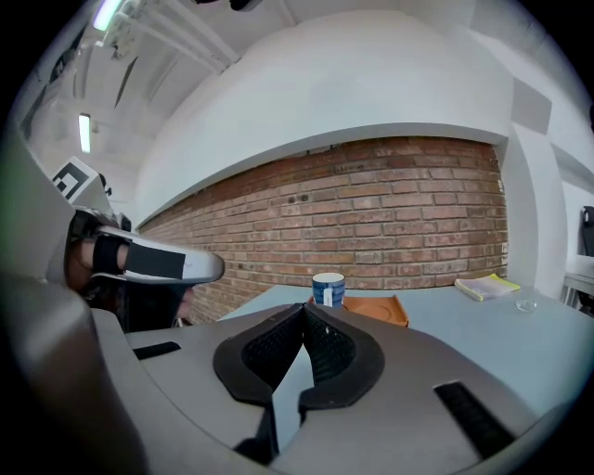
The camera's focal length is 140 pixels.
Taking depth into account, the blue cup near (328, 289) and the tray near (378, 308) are 15.1 cm apart.
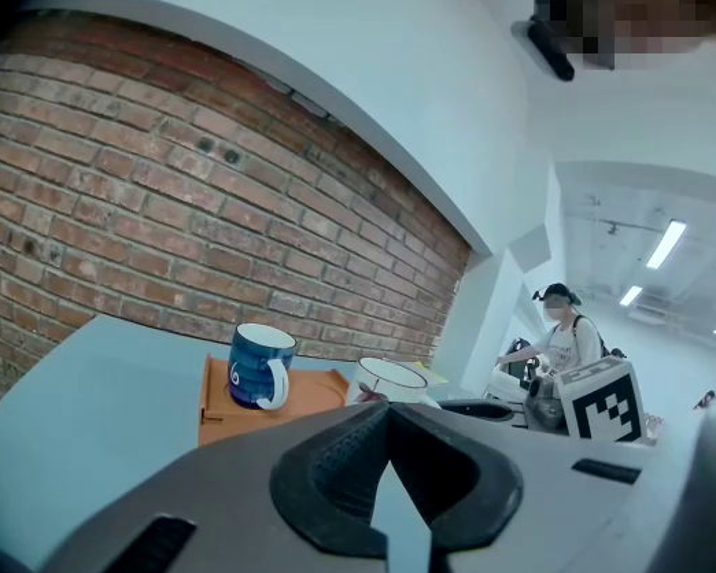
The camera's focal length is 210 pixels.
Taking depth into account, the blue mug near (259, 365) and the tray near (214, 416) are 7.5 cm apart.
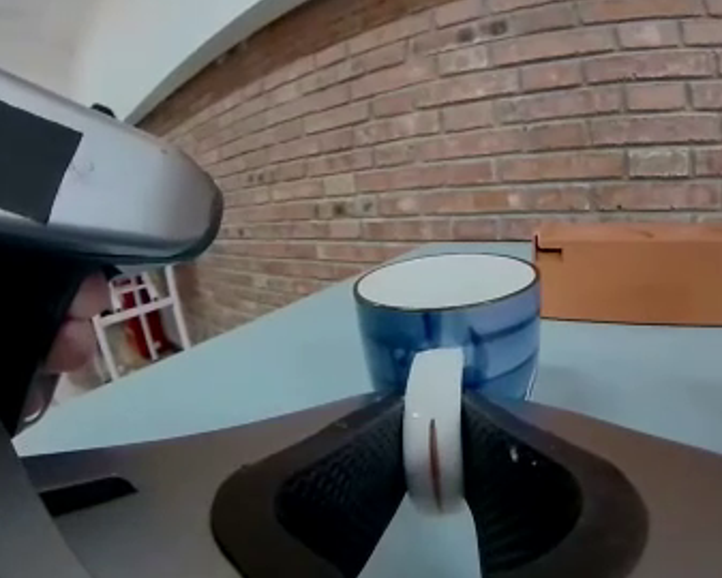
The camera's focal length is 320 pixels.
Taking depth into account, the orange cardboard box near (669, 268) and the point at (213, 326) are 167.7 cm apart.
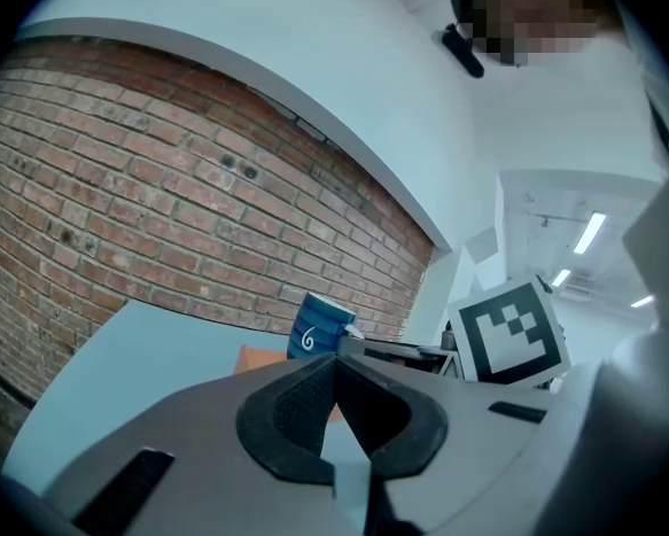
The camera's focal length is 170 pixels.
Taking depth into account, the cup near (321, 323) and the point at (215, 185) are 45.1 cm apart.
